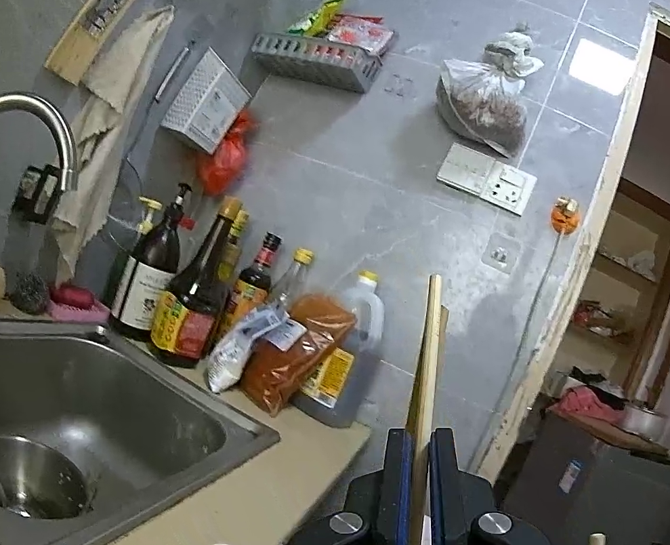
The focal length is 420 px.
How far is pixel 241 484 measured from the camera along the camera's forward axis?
357 millimetres

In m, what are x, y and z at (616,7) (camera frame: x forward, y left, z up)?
(0.714, -0.644, 0.718)

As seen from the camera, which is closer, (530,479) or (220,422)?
(220,422)

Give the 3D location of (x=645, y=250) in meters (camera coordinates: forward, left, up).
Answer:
(1.764, -1.627, 0.179)

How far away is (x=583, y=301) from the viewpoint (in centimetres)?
183.5

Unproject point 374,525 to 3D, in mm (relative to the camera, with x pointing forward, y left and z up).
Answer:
(72, -6, -50)

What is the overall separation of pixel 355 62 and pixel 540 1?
509mm

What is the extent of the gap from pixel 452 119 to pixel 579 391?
144.5cm

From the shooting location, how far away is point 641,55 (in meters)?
0.687

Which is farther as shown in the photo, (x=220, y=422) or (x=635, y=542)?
(x=635, y=542)

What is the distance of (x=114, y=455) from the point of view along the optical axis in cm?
50.2

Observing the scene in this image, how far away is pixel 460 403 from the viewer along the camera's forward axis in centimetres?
67.9

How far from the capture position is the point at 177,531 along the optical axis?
24.8 centimetres

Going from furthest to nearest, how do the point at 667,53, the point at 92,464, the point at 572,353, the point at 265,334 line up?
1. the point at 572,353
2. the point at 667,53
3. the point at 265,334
4. the point at 92,464

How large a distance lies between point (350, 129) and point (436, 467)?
79.4cm

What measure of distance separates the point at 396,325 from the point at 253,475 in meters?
0.411

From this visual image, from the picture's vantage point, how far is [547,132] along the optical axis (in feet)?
2.331

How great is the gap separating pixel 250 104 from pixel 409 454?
0.925 metres

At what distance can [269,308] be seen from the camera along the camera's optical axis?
65.5 cm

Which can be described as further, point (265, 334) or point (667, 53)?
point (667, 53)

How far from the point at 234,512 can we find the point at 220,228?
0.430m

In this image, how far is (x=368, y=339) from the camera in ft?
2.140

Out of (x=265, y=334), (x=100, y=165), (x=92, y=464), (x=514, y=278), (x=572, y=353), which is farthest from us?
(x=572, y=353)
